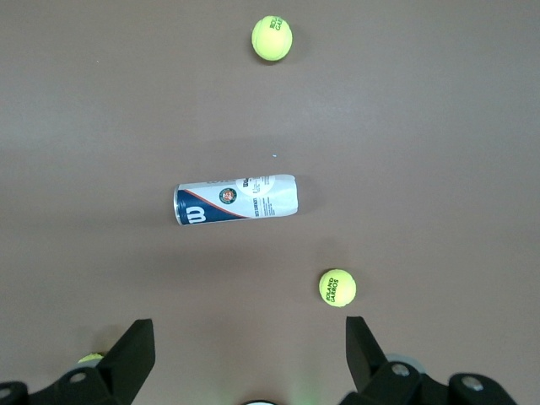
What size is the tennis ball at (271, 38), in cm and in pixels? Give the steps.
Real size ≈ 6.8 cm
Endpoints: (251, 38), (292, 38)
Size in pixels = 292 − 251 = 41 px
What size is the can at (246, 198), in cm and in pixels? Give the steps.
Real size ≈ 21.0 cm
Endpoints: (173, 204), (296, 194)
Size in pixels = √((296 − 173)² + (204 − 194)²) = 123 px
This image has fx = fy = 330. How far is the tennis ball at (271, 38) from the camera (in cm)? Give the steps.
Depth = focal length × real size ÷ size in pixels = 330 × 6.8 ÷ 41 = 54.7 cm
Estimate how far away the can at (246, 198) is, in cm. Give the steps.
Depth = focal length × real size ÷ size in pixels = 330 × 21.0 ÷ 123 = 56.3 cm
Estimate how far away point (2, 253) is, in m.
0.646
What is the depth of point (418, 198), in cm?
62.4
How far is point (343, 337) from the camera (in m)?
0.668
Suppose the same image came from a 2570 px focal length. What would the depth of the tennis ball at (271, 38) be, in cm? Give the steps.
Depth = focal length × real size ÷ size in pixels = 2570 × 6.8 ÷ 41 = 426.2 cm
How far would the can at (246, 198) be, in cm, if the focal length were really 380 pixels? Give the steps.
Depth = focal length × real size ÷ size in pixels = 380 × 21.0 ÷ 123 = 64.9 cm
